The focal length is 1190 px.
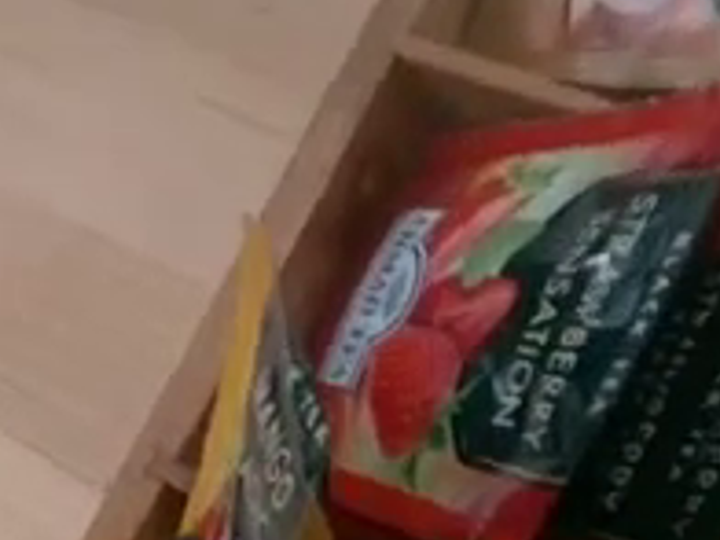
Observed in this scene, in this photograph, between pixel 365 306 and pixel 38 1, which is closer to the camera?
pixel 365 306

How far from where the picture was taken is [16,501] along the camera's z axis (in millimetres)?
237

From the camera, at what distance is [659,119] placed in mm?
163

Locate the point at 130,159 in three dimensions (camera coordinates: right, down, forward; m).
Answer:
(-0.051, -0.024, 0.261)

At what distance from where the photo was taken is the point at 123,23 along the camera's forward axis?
10.84 inches

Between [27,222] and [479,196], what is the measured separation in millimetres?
119

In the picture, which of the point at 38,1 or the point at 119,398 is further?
the point at 38,1

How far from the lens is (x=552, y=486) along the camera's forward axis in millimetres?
140

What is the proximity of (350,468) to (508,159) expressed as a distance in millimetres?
54

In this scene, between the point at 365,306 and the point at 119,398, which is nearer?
the point at 365,306

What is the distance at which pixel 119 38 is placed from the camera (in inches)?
10.78

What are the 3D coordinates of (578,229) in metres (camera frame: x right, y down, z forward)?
(0.028, -0.005, 0.161)

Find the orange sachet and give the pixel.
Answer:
(262, 516)

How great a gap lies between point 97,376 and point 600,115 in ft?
0.392

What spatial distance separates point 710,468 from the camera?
0.471 feet

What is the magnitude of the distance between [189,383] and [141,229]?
78 mm

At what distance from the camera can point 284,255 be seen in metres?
0.189

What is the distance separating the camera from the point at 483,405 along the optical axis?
6.18 inches
